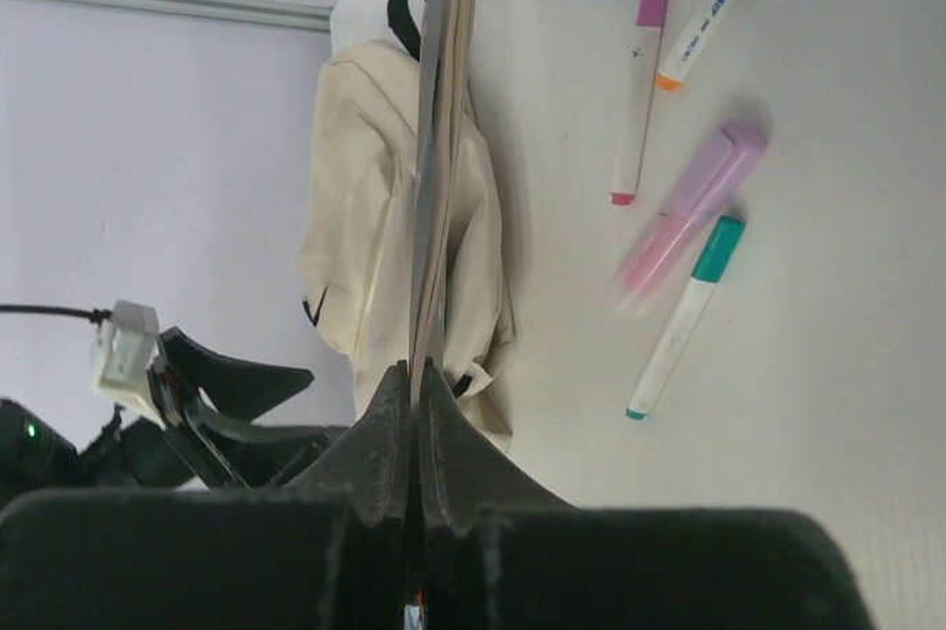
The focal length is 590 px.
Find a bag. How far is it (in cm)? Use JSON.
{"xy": [358, 234], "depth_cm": 54.0}
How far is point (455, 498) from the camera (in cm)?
7.2
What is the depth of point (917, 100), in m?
0.200
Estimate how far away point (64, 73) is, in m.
0.802
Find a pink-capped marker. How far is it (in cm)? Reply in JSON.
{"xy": [725, 161], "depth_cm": 25.9}
